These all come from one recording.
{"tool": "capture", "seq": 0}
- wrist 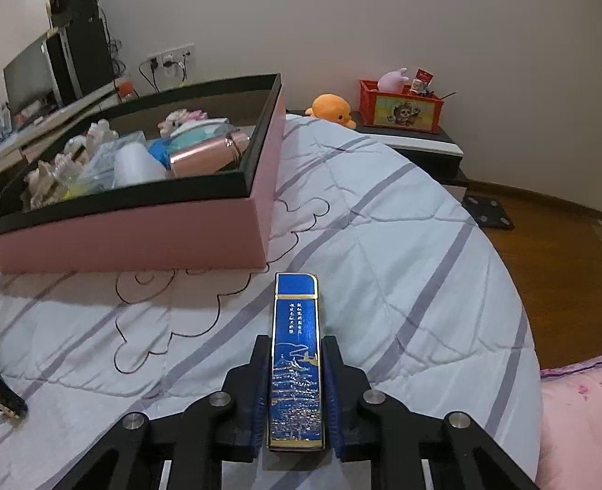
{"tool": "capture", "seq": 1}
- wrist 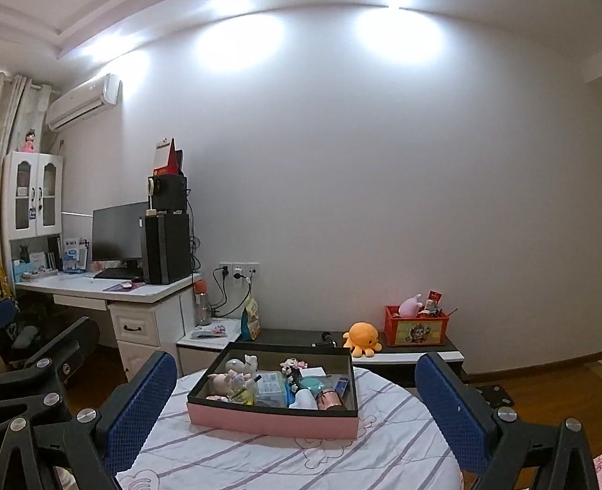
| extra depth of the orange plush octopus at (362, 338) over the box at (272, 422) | 916 mm |
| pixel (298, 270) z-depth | 1607 mm |
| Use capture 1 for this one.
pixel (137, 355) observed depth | 1186 mm |
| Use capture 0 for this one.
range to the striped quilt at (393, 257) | 154 mm |
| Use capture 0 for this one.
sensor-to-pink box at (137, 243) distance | 141 mm |
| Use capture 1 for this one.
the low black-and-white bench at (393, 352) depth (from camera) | 1298 mm |
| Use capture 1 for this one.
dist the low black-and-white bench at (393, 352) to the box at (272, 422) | 1082 mm |
